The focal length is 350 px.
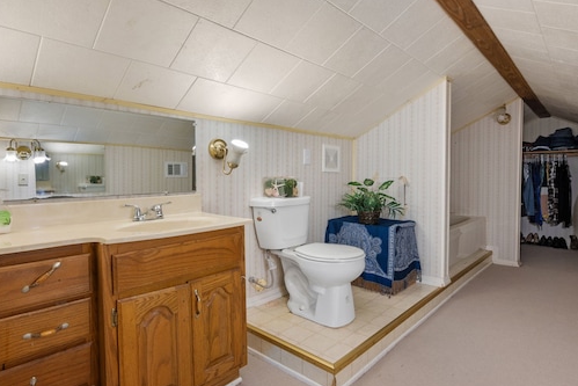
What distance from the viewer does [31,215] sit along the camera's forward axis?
157cm

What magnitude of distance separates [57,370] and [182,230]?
0.65 metres

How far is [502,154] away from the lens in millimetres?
4263

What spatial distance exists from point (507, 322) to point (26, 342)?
289cm

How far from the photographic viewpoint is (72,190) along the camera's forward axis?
1.71m

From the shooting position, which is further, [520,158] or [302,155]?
[520,158]

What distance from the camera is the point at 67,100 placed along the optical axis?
167 centimetres

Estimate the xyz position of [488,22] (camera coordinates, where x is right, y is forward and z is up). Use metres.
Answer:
(1.26, 2.15, 1.08)

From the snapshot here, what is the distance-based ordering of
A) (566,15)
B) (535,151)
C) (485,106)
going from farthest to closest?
(535,151) → (485,106) → (566,15)

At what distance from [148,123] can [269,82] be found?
76 centimetres

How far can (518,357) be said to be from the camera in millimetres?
2080

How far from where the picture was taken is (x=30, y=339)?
3.92 feet

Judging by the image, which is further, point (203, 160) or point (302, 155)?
point (302, 155)

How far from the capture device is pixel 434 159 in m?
3.05

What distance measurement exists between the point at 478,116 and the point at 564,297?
2.27m

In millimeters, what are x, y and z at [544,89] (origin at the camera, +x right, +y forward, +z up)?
(2551, 3412, 1029)

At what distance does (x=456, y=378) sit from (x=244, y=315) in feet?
3.89

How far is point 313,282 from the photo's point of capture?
7.63 feet

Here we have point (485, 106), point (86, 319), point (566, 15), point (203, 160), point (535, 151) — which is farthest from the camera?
point (535, 151)

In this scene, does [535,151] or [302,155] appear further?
[535,151]

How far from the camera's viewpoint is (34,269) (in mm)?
1193

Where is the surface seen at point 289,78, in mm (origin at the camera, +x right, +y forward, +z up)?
(0, 2153, 722)

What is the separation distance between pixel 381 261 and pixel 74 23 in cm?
253
